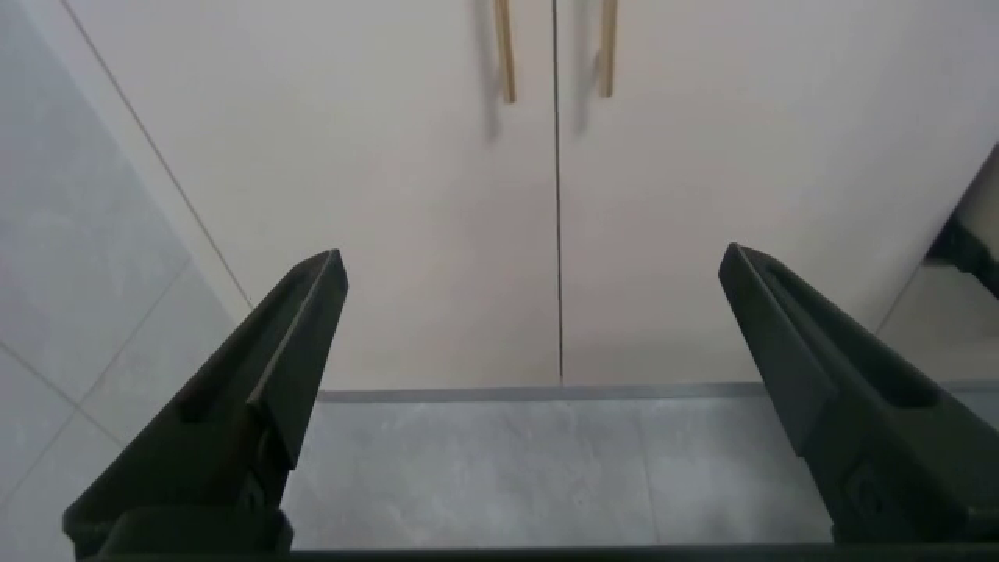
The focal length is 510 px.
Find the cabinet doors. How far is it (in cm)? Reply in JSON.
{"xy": [704, 186], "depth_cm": 51.7}
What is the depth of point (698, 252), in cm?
57.9
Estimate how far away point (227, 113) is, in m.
0.48
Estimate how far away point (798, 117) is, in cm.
46.0
